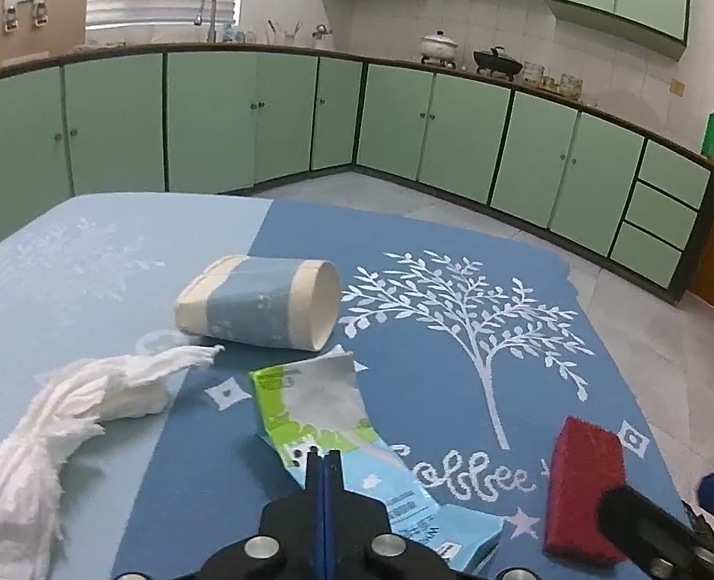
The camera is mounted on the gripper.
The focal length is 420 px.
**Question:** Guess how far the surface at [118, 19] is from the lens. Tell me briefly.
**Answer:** 1.48m.

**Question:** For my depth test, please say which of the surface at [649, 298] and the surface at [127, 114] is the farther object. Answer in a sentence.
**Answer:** The surface at [649, 298] is deeper.

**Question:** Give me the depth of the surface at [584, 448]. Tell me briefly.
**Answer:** Somewhere near 0.18m.

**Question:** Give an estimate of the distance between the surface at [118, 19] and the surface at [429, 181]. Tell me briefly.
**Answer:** Around 1.91m.

